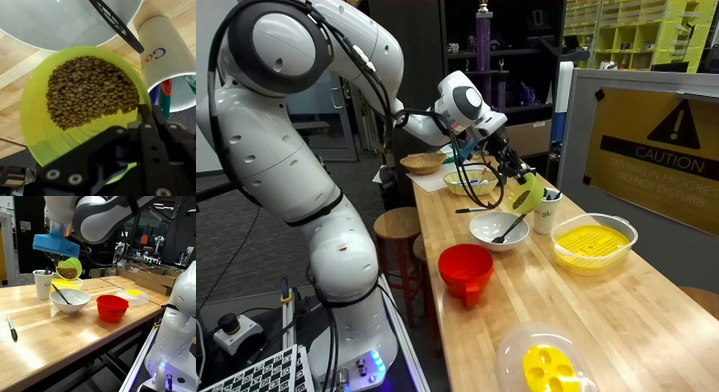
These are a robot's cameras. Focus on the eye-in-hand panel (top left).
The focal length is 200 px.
The offset in depth of the spot at pixel (110, 59) relative to the spot at pixel (90, 152) is 3.2 inches.
Looking at the tilted green bowl at pixel (34, 108) and the spot at pixel (7, 125), the one further back is the spot at pixel (7, 125).
The depth gap between the spot at pixel (181, 99) and the farther spot at pixel (0, 72) is 4.5 inches.
Depth comparison of the spot at pixel (5, 86) and the spot at pixel (46, 72): the farther is the spot at pixel (5, 86).
The estimated distance from the spot at pixel (110, 59) to the tilted green bowl at pixel (34, 108) is 3.4 inches.
Measured in 3D, the distance from the spot at pixel (5, 86) to the spot at pixel (46, 72) is 11.1 inches.
